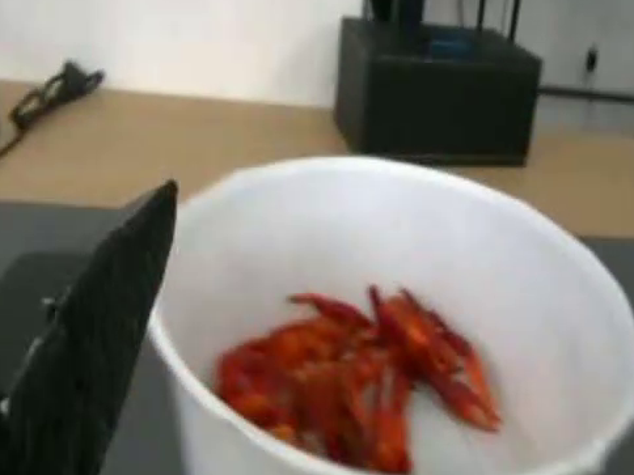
the shells at 356,378 distance to camera (cm) = 34.4
the bowl at 396,389 camera distance (cm) = 35.4
distance camera to the spot at pixel 72,135 (cm) = 64.9
nearer to lens (the spot at pixel 225,106 / the spot at pixel 242,153) = spot at pixel 242,153
